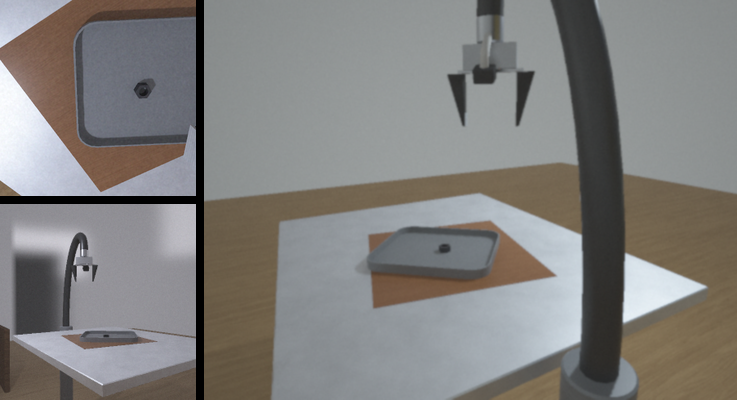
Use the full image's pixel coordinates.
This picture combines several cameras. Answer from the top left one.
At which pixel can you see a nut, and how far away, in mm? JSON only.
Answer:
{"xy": [145, 93], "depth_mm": 409}

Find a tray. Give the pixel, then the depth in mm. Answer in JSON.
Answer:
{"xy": [162, 61], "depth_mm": 394}

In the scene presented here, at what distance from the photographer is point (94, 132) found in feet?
1.440

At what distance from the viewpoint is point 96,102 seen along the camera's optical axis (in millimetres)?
412

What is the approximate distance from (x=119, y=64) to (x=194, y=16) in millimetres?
136

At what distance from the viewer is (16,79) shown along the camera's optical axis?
0.377m

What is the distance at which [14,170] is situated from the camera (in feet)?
1.512

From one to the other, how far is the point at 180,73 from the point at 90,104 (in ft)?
0.566

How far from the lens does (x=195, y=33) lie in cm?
38.1

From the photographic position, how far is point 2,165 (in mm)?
452

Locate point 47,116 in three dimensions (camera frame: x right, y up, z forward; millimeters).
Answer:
(-101, -37, 416)

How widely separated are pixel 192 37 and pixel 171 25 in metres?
0.043

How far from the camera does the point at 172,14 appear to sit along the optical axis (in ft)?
1.201

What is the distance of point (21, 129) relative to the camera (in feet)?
1.381

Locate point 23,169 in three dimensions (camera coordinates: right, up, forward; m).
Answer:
(-0.164, -0.159, 0.462)
